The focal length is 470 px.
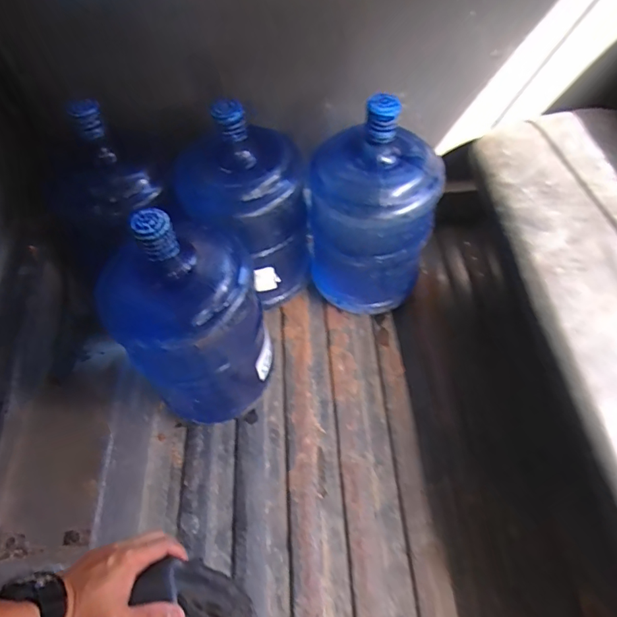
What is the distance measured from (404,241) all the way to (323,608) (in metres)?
0.659

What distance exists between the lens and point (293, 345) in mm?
1053

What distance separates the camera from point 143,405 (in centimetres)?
97.0

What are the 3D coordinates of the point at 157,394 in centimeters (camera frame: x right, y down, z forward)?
(-32.2, 18.4, 101.2)

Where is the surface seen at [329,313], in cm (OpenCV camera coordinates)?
(5.0, 1.2, 111.2)

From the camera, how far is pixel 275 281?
1017 millimetres

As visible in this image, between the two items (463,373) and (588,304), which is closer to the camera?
(588,304)

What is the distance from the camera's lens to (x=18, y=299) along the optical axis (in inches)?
33.77

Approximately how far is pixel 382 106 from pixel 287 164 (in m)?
0.196

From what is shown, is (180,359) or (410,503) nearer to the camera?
(180,359)

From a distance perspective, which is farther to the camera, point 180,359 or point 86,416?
point 86,416

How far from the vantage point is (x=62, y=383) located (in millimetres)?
885

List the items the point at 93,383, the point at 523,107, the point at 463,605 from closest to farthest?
1. the point at 463,605
2. the point at 93,383
3. the point at 523,107

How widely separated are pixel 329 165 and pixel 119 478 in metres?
0.697

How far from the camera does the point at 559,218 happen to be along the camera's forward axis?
0.816 meters

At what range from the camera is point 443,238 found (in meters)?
1.225

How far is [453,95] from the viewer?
3.268 ft

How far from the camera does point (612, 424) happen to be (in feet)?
2.057

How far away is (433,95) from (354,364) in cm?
59.6

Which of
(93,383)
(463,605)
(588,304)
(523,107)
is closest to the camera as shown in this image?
(588,304)

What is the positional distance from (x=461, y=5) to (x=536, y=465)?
848mm

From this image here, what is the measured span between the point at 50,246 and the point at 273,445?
1.951 feet

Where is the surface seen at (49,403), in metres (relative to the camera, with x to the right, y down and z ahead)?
(-0.472, 0.174, 0.863)
